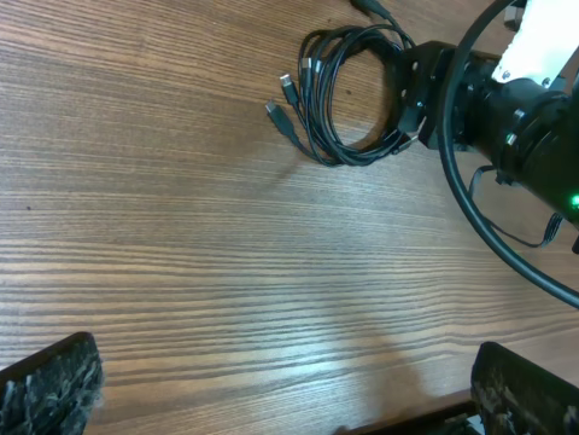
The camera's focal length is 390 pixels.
What's the depth of the surface at (293, 146) in this frame? Reply in plain English.
The z-distance from the camera to the surface at (293, 146) is 33.8 cm.
Quick one: depth of the surface at (196, 409)? Reply in plain English.
The surface at (196, 409) sits 34.8 cm from the camera.
Distance from camera to the surface at (403, 220) minus distance to the surface at (216, 80): what is it? Reply in plain English.
The depth gap between the surface at (216, 80) and the farther surface at (403, 220) is 12.3 cm.
Is the camera closer to the surface at (524, 283) than to the surface at (255, 68)? Write 1 for yes and 0 for no.
0
